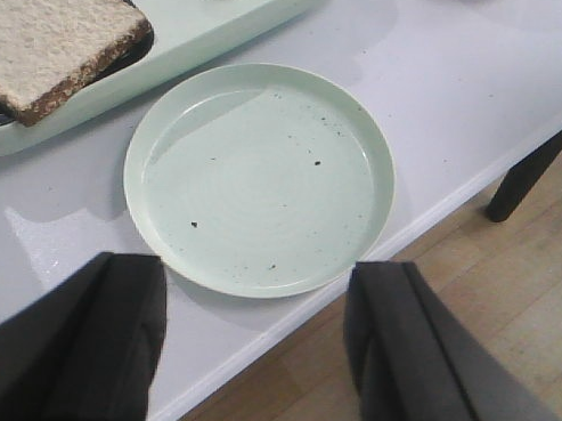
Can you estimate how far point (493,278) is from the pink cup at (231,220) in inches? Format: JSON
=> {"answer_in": null}
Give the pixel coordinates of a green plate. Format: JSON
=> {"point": [258, 178]}
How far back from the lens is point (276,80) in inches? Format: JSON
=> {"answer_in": 16.8}
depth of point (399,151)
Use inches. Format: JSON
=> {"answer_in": 16.5}
